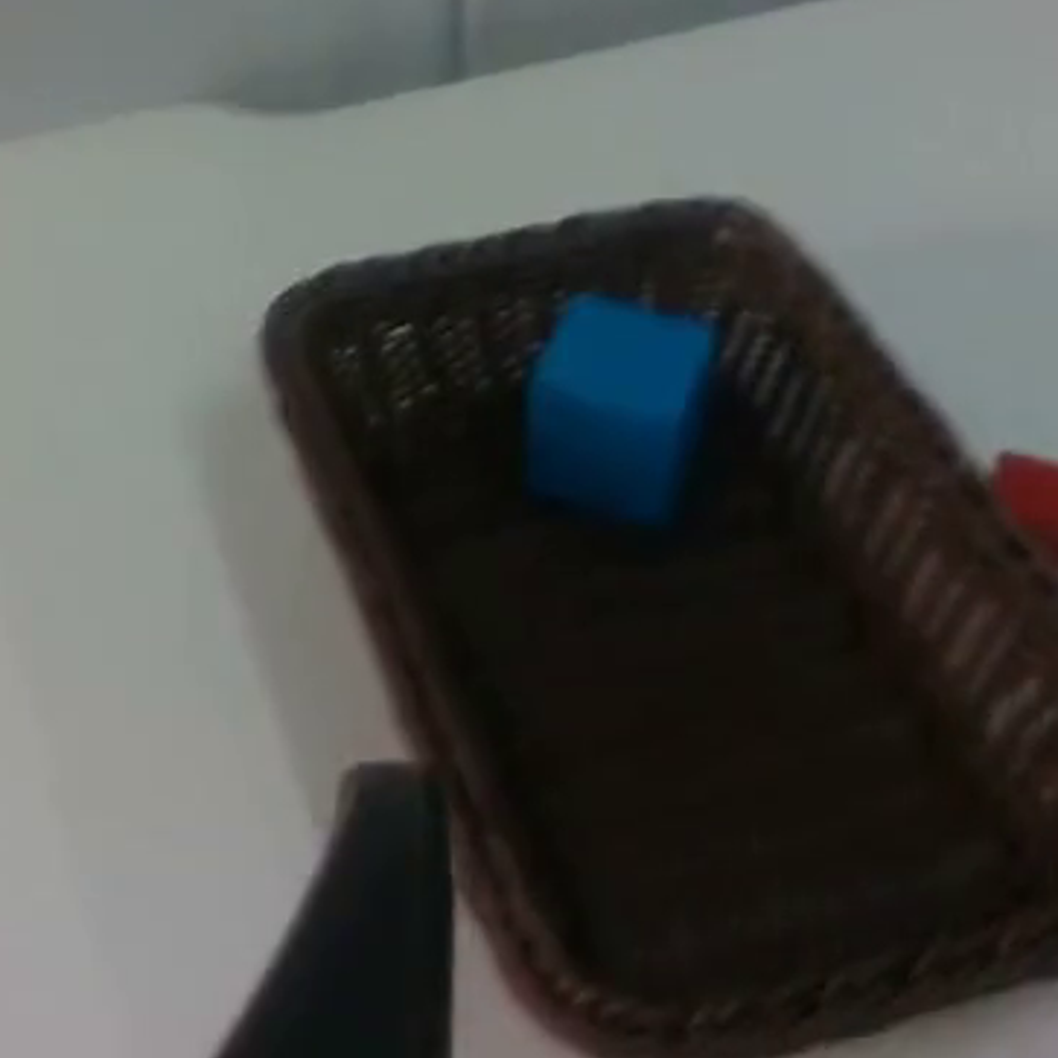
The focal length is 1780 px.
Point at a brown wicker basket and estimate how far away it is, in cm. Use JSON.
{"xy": [800, 762], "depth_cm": 53.0}
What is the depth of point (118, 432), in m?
0.654
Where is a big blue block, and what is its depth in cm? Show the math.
Pixel: (619, 377)
Edge pixels: (588, 510), (638, 306)
Span in the image = sqrt((638 - 588)^2 + (510 - 306)^2) = 210 px
Real span ≈ 6.9 cm
Depth = focal length * real span / span in the image = 1780 * 6.9 / 210 = 58.5 cm
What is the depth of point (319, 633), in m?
0.583
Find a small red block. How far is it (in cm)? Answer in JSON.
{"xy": [1041, 491], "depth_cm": 58.0}
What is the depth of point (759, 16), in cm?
84.1
